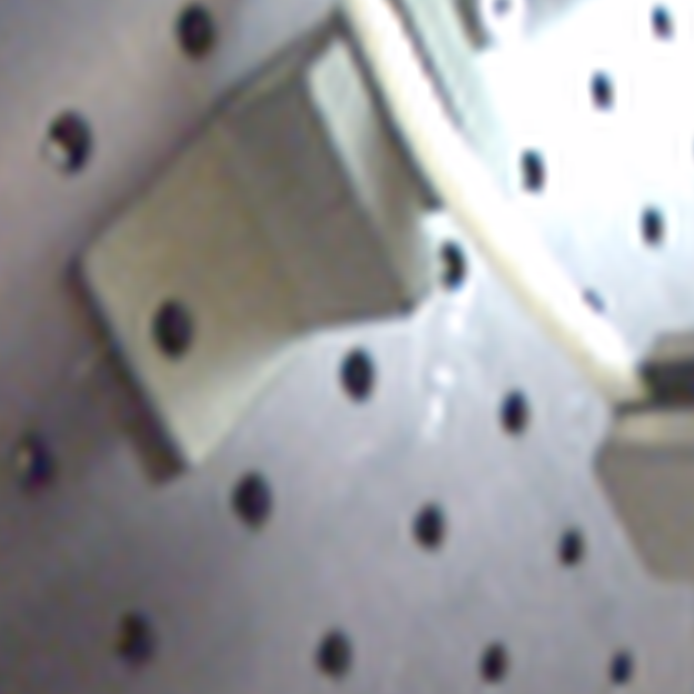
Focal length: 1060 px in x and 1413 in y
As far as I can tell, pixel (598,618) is 203 millimeters from the camera.
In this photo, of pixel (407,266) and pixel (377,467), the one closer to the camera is pixel (407,266).
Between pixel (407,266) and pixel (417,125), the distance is 15 millimeters.
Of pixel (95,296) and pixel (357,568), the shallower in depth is pixel (95,296).
